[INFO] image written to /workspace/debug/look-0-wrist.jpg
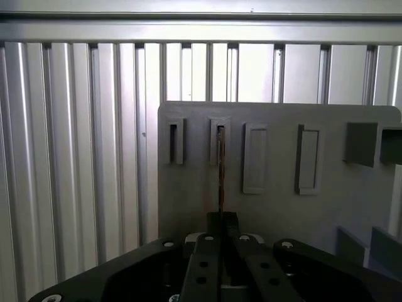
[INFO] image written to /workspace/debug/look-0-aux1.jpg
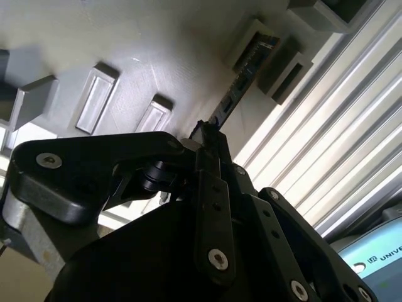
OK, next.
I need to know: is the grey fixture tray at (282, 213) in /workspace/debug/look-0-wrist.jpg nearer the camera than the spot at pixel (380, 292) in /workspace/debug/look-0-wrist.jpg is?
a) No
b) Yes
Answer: a)
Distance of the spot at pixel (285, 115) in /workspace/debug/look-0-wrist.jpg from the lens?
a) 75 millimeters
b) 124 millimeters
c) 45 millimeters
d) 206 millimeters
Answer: d)
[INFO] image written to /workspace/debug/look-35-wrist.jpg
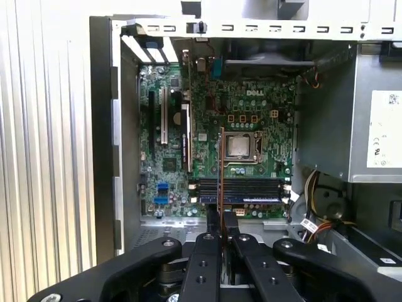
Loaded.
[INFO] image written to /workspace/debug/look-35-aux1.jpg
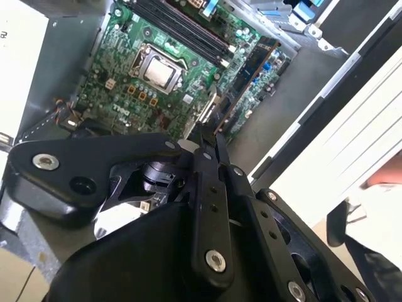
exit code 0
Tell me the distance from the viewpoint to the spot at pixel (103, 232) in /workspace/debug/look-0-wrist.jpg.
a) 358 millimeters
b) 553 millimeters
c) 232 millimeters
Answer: c)
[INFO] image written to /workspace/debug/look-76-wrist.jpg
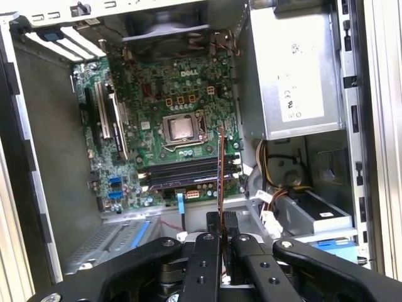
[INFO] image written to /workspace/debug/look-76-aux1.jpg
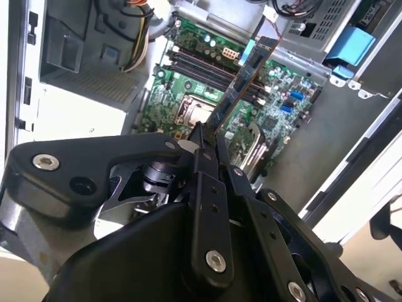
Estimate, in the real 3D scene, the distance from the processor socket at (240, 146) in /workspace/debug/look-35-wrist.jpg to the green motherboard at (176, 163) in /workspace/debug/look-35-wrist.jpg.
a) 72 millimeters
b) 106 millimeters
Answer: b)
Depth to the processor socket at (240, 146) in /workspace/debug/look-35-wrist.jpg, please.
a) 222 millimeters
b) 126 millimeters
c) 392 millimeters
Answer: c)
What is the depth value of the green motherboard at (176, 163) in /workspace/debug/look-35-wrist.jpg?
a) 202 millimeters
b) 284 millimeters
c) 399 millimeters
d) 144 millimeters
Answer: c)
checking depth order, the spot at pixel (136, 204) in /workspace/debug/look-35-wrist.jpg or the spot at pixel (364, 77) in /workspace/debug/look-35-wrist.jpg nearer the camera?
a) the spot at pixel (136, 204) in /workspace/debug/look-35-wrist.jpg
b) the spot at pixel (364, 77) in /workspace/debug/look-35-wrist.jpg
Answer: b)
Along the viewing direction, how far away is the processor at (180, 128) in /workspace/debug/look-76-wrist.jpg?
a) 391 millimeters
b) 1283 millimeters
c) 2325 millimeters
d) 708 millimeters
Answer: a)
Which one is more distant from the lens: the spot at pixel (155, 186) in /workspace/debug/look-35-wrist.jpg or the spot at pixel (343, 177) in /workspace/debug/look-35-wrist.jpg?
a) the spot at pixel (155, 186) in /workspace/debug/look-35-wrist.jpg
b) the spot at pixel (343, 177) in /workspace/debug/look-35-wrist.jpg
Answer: a)
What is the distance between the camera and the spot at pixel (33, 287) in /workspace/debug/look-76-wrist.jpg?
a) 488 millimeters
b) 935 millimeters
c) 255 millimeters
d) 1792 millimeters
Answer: c)
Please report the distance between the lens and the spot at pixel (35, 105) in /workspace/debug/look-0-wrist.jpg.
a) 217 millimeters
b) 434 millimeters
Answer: a)
